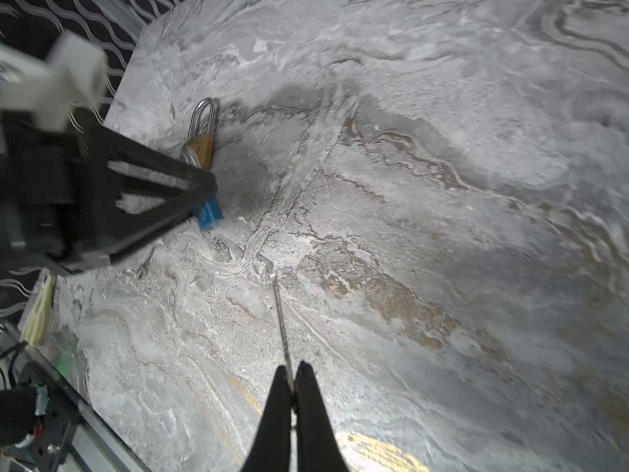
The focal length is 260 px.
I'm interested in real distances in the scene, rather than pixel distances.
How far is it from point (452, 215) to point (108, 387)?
41.0 cm

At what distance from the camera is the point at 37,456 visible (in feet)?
1.01

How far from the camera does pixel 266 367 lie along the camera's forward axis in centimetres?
22.2

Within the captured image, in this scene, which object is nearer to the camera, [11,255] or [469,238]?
[11,255]

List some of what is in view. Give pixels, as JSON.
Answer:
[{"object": "brass padlock", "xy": [202, 146]}, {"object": "key", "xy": [282, 319]}]

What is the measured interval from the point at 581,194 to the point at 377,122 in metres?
0.14

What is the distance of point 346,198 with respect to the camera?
233mm

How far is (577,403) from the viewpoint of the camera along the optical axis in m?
0.14

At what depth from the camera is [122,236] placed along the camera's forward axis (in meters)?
0.13

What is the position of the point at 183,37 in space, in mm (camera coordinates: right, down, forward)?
(-260, -369, 493)

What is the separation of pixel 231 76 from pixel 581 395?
451mm

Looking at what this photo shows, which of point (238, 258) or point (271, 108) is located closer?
point (238, 258)

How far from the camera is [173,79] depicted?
0.46 metres

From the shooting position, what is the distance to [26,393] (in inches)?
12.74

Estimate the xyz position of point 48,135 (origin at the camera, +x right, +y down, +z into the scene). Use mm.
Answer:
(-129, -46, 117)

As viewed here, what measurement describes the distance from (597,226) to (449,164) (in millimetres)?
85

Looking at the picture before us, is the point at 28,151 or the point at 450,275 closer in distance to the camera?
the point at 28,151

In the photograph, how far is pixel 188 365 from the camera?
10.21 inches
